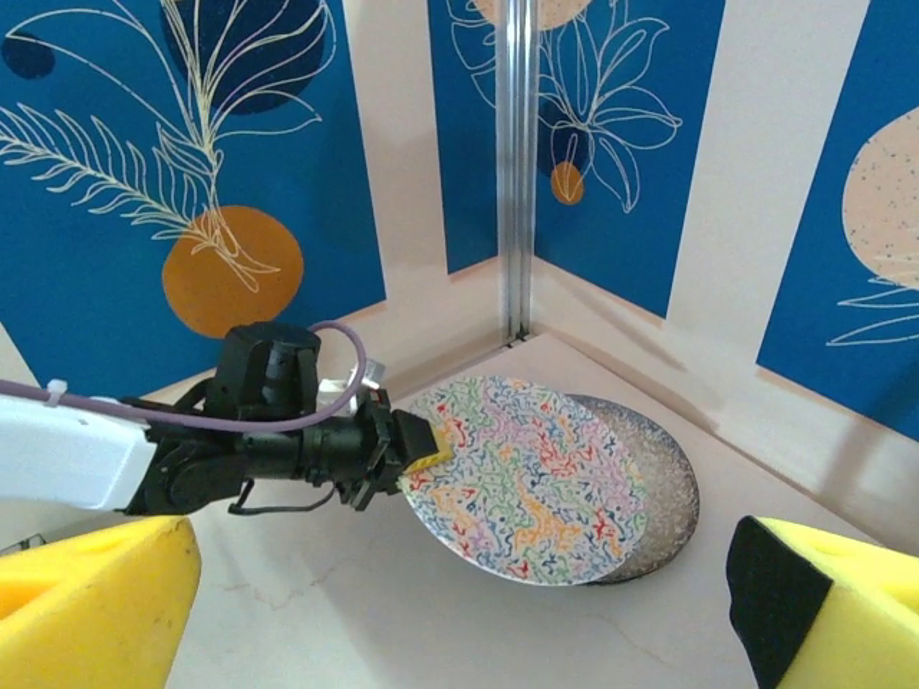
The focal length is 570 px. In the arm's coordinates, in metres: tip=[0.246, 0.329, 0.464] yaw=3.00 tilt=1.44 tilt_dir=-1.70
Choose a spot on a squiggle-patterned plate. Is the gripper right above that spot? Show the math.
Squiggle-patterned plate: at (537, 501)
Spot straight below the gripper: below the picture
Gap right in the picture ≈ 0.056 m
Gap up in the picture ≈ 0.294 m
Picture right, in the arm's axes = (cos(yaw), sin(yaw)) = (cos(3.00), sin(3.00)) = (-0.990, 0.141)
Picture up, in the arm's axes = (-sin(yaw), cos(yaw)) = (-0.141, -0.990)
Move = gap right × picture right + gap up × picture up = 0.056 × (-0.990, 0.141) + 0.294 × (-0.141, -0.990) = (-0.097, -0.283) m
Goal = tip + move = (0.246, 0.329) + (-0.097, -0.283) = (0.149, 0.046) m
Length of the move = √((-0.097)² + (-0.283)²) = 0.299 m
Lined up (within 0.02 m)? 0.299 ≥ 0.02, so no
